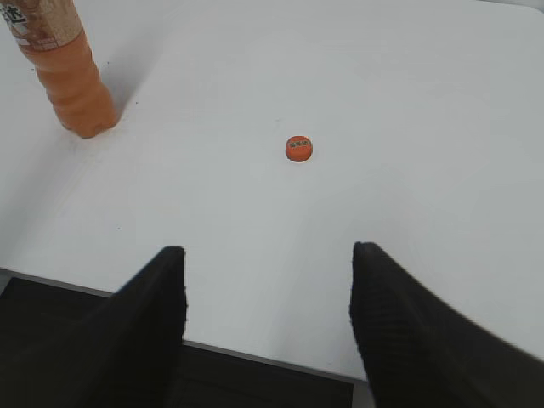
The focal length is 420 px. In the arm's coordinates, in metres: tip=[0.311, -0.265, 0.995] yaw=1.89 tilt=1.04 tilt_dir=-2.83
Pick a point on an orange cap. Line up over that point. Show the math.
Orange cap: pixel (299, 149)
Where the gripper would land: (264, 402)
Error right in the picture ≈ 0.039 m
Error up in the picture ≈ 0.238 m
Picture right, in the arm's axes = (cos(yaw), sin(yaw)) = (cos(1.89), sin(1.89)) = (-0.314, 0.949)
Picture up, in the arm's axes = (-sin(yaw), cos(yaw)) = (-0.949, -0.314)
Move = error right · picture right + error up · picture up = 0.039 · (-0.314, 0.949) + 0.238 · (-0.949, -0.314) = (-0.238, -0.038) m
Target = tip + move = (0.311, -0.265) + (-0.238, -0.038) = (0.073, -0.303) m
Distance to move = √((-0.238)² + (-0.038)²) = 0.241 m
Lined up already (within 0.02 m)? 0.241 ≥ 0.02, so no
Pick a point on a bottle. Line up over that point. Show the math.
Bottle: pixel (46, 27)
Where the gripper would land: (264, 402)
Error right in the picture ≈ -0.186 m
Error up in the picture ≈ 0.276 m
Picture right, in the arm's axes = (cos(yaw), sin(yaw)) = (cos(1.89), sin(1.89)) = (-0.314, 0.949)
Picture up, in the arm's axes = (-sin(yaw), cos(yaw)) = (-0.949, -0.314)
Move = error right · picture right + error up · picture up = -0.186 · (-0.314, 0.949) + 0.276 · (-0.949, -0.314) = (-0.204, -0.263) m
Target = tip + move = (0.311, -0.265) + (-0.204, -0.263) = (0.107, -0.528) m
Distance to move = √((-0.204)² + (-0.263)²) = 0.333 m
Lined up already (within 0.02 m)? 0.333 ≥ 0.02, so no
